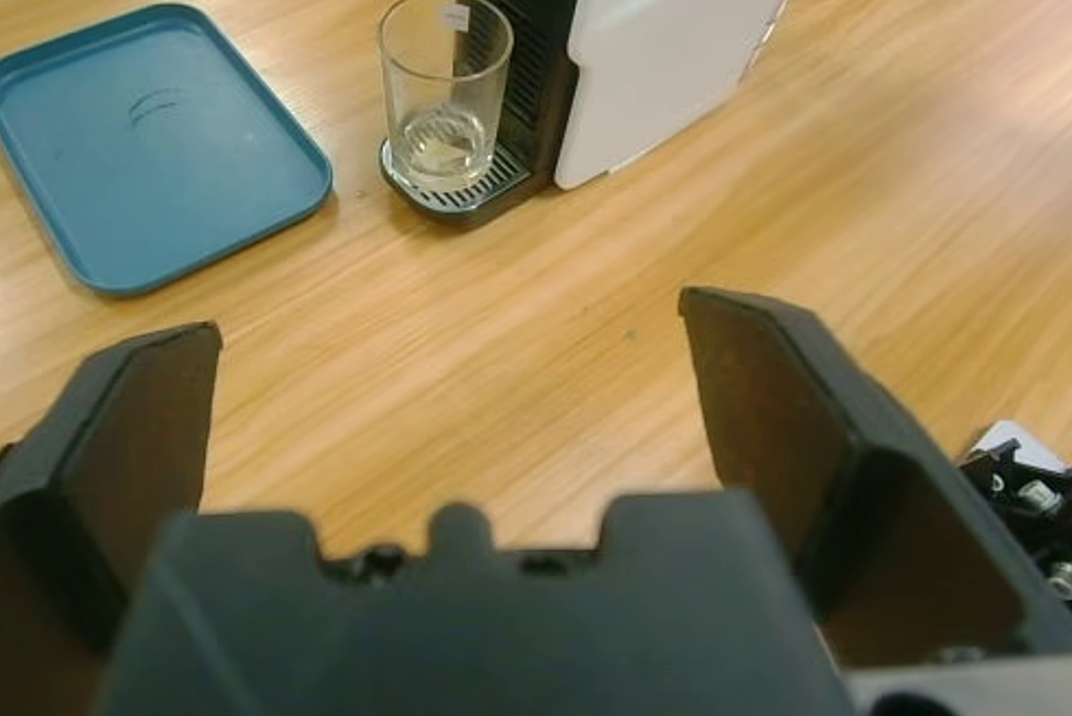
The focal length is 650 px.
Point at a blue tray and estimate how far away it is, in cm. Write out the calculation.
Pixel: (156, 156)
Edges: (31, 198), (264, 82)
Apparent size = √((264 - 31)² + (198 - 82)²) = 260 px
Actual size ≈ 17.2 cm
Distance from the camera = focal length · actual size / apparent size = 650 · 17.2 / 260 = 43.0 cm
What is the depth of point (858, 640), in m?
0.08
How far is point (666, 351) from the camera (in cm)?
38.4
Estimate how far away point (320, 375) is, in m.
0.37
